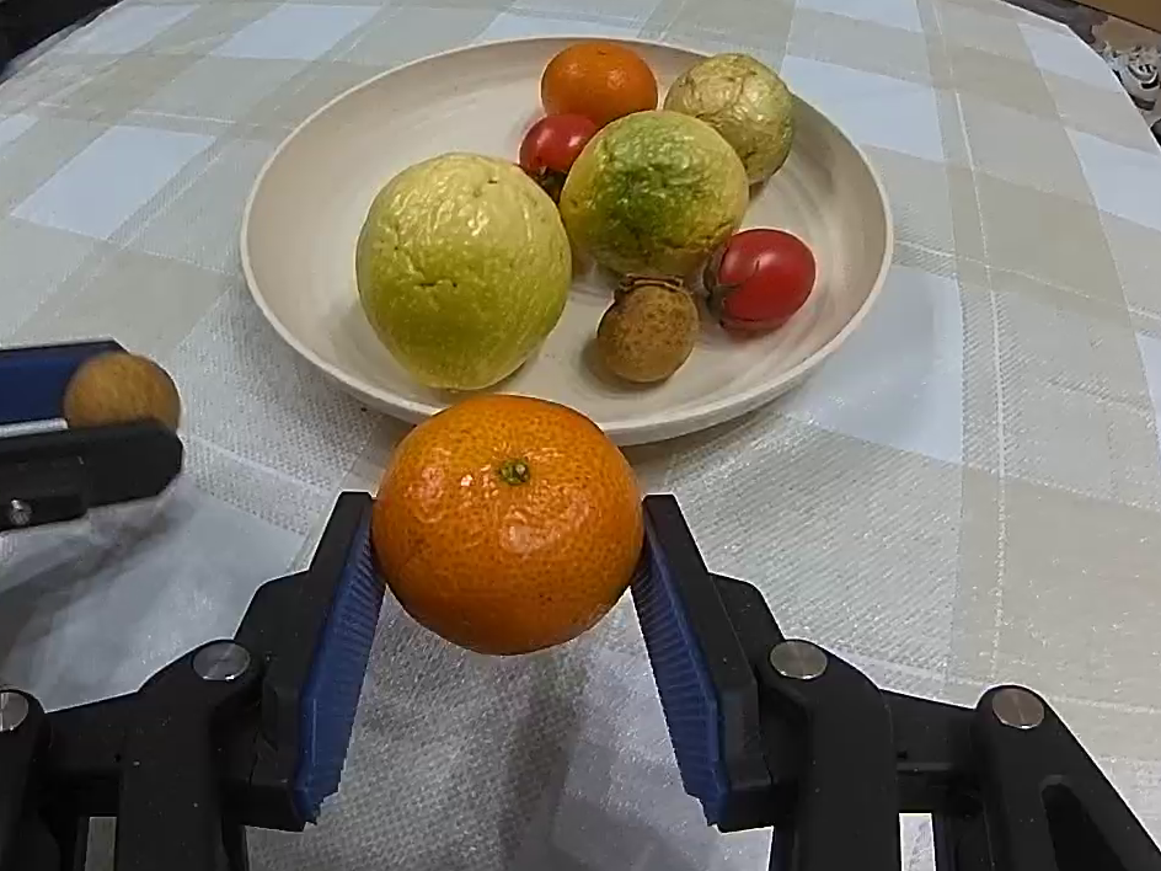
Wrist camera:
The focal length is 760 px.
Question: Which is the narrower of the two in the real world, the small brown fruit @ (645,335) or the green-yellow fruit @ (460,252)?
Answer: the small brown fruit

Question: would the green-yellow fruit @ (460,252) travel farther from the camera or closer to it on its way to the cream plate @ (474,96)?
Answer: farther

Question: For reaching the cream plate @ (474,96), does the green-yellow fruit @ (460,252) go up or down in the picture?
Answer: up

Question: To end up at the small brown fruit @ (645,335), should the green-yellow fruit @ (460,252) be nudged left or right?
Answer: right

Question: depth check: moving the cream plate @ (474,96) to the small brown fruit @ (645,335), does it go closer to the camera or farther from it?
Answer: closer

Question: To get to the small brown fruit @ (645,335), what vertical direction in the photo does the cream plate @ (474,96) need to move in?
Answer: down

